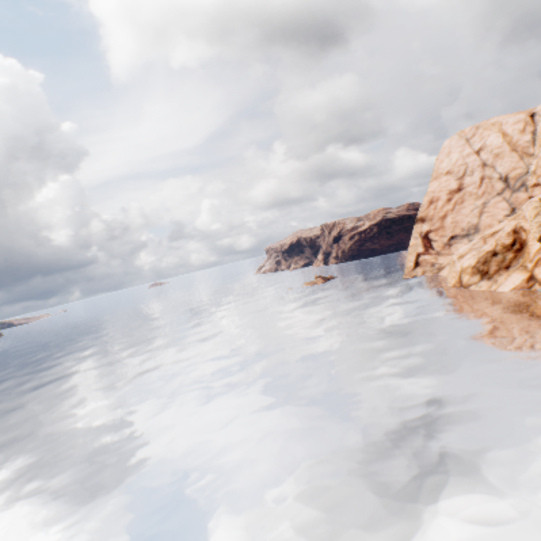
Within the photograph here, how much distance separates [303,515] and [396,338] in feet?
99.3

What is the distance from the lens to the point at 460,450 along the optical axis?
26796 mm

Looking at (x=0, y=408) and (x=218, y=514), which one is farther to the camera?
(x=0, y=408)

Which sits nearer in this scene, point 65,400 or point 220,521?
point 220,521

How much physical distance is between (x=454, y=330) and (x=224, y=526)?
3390 cm

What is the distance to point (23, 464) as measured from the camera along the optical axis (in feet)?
127

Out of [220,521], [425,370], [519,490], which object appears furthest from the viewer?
[425,370]

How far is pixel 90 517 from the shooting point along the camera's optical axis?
2796cm

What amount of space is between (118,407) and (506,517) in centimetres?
3887

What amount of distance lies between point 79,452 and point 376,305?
156 feet

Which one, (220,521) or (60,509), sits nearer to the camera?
(220,521)

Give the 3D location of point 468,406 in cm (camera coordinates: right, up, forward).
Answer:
(1296, -875, 3183)

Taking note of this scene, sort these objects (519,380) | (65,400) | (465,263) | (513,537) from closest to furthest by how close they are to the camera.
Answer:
(513,537) < (519,380) < (65,400) < (465,263)

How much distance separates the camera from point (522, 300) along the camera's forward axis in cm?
5496

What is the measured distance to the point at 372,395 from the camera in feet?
122

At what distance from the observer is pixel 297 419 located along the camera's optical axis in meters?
35.5

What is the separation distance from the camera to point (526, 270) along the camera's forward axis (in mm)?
60897

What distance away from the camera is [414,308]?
209 ft

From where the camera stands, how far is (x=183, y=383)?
52686 mm

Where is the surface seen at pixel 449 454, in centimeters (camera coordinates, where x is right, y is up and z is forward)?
(966, -992, 2661)

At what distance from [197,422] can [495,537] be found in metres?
25.1

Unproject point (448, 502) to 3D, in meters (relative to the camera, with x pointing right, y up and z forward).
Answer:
(8.08, -10.58, 22.77)

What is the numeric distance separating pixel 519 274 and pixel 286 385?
123 feet
